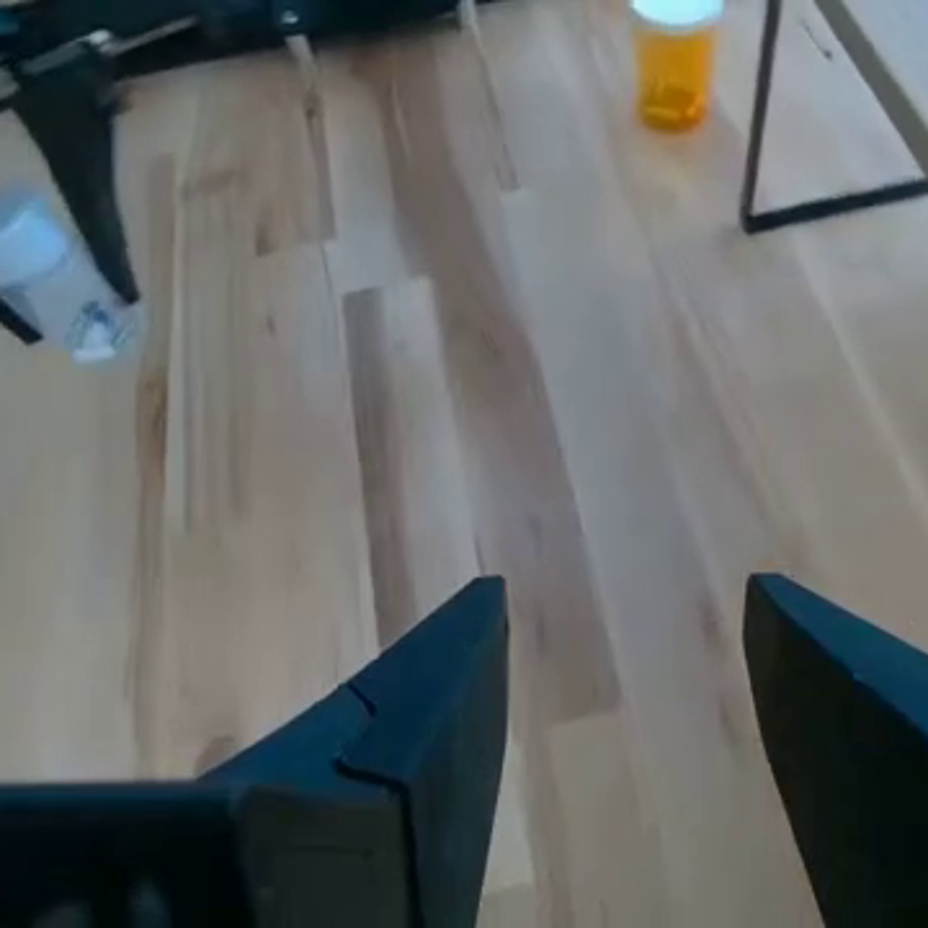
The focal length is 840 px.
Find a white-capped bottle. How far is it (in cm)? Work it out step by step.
Location: (14, 243)
Endpoints: (13, 309), (78, 247)
Size in the image = √((78 - 13)² + (309 - 247)²) = 90 px
Physical size ≈ 3.0 cm
Distance from the camera = focal length × physical size / size in the image = 840 × 3.0 / 90 = 28.0 cm
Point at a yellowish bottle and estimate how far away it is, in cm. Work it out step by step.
Location: (661, 39)
Endpoints: (638, 65), (712, 65)
Size in the image = 712 - 638 = 74 px
Physical size ≈ 3.8 cm
Distance from the camera = focal length × physical size / size in the image = 840 × 3.8 / 74 = 43.1 cm
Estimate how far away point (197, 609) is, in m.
0.339
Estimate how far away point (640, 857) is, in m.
0.282
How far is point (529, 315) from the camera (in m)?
0.403
